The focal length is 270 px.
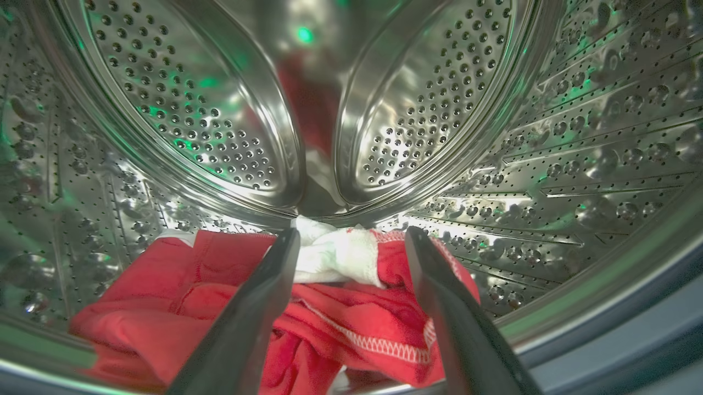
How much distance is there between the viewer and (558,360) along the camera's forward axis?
96 mm

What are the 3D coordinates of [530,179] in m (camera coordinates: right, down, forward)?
(0.181, -0.031, 0.269)

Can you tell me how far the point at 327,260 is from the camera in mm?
132

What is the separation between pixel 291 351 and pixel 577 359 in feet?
0.387

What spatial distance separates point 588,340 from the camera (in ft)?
0.300

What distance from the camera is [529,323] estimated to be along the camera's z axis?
0.110 m

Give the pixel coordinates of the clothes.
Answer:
(357, 328)

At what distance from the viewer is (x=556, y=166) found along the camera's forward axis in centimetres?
25.1

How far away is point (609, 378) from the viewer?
0.085 metres

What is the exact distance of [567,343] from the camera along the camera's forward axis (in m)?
0.096

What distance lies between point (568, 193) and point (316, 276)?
0.785ft

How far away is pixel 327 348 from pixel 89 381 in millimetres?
114

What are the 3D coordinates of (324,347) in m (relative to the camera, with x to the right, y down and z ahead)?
(-0.013, 0.063, 0.121)

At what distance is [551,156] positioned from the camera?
257 millimetres
